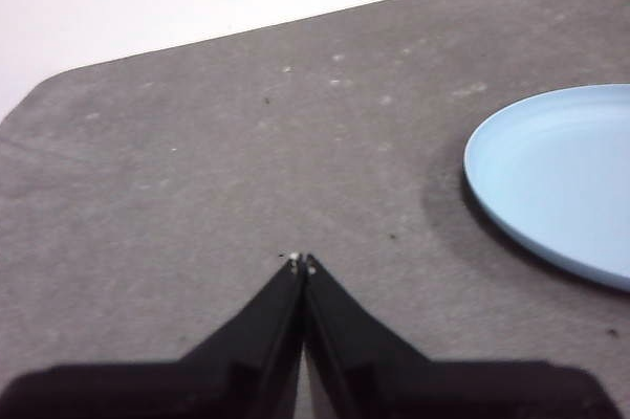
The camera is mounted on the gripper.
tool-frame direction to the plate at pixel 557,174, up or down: down
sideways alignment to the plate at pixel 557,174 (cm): 17.1 to the right
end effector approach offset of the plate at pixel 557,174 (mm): 186
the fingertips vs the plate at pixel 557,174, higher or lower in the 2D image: lower
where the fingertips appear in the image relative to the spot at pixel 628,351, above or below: above
